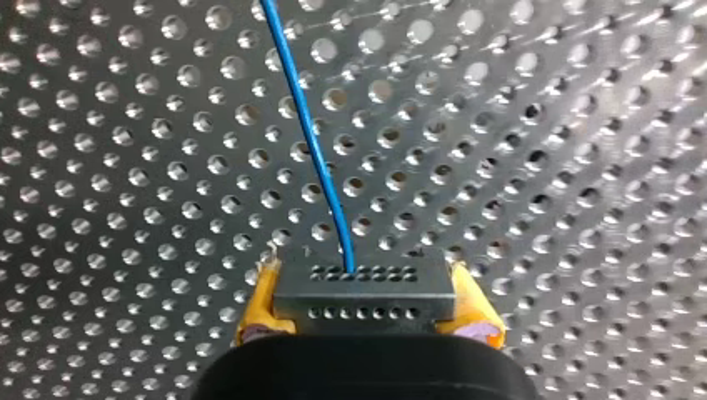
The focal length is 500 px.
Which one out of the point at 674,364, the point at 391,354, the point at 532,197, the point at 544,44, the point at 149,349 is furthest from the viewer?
the point at 149,349

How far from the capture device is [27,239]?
259 millimetres

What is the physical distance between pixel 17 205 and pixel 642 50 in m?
0.292

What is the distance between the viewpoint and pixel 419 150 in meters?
0.221

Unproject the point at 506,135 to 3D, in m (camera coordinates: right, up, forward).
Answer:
(0.064, 0.033, 0.214)

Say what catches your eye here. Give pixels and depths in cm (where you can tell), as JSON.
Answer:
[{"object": "blue cable", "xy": [312, 142]}, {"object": "dark grey connector", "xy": [362, 280], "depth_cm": 11.6}]

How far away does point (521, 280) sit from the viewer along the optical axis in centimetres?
23.9

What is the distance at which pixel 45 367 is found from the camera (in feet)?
0.967

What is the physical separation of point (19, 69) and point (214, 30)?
93mm

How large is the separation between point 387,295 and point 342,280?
12 mm

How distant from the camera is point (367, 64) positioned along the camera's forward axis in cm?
20.8

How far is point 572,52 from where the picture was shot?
199 millimetres

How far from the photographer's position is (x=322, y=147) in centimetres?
22.4

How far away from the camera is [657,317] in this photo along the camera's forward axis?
0.785 feet

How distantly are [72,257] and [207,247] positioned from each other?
7.3 cm

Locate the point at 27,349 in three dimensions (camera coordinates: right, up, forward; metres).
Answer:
(-0.189, -0.078, 0.290)

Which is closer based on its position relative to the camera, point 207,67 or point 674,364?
point 207,67

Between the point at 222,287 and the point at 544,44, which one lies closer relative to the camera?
the point at 544,44
